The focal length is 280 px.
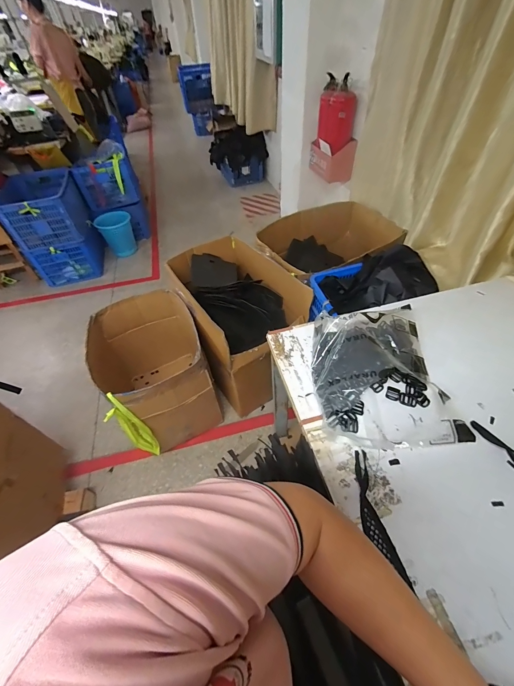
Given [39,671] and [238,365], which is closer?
[39,671]

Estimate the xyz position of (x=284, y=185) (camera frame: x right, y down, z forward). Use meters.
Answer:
(0.214, -1.210, 2.192)

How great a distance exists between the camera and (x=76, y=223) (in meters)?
1.874

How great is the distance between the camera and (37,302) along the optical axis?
190.8 centimetres

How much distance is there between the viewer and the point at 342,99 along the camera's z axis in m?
1.444

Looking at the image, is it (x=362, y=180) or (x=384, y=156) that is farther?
(x=362, y=180)

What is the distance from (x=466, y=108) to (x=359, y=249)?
80.1cm

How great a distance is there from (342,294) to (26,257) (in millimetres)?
2106

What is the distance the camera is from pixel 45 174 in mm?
2081

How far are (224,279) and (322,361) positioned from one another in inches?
34.72

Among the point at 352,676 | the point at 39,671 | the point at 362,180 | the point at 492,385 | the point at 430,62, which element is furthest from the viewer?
the point at 362,180

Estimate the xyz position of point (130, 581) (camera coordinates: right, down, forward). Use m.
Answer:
(-0.065, 0.122, 0.146)

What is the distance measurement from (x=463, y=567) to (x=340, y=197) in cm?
189.7

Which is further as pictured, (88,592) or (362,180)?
(362,180)

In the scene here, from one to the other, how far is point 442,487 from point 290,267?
94.3 centimetres

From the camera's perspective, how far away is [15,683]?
0.107 meters

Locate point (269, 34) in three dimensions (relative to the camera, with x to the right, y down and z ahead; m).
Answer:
(0.078, -1.970, 1.821)

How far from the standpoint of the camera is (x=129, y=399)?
93.7cm

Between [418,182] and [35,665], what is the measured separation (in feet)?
4.917

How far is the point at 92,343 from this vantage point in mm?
1241

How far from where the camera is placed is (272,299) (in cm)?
136.1

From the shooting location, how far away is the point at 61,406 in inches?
56.07

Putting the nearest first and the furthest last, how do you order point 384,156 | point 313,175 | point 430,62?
point 430,62, point 384,156, point 313,175
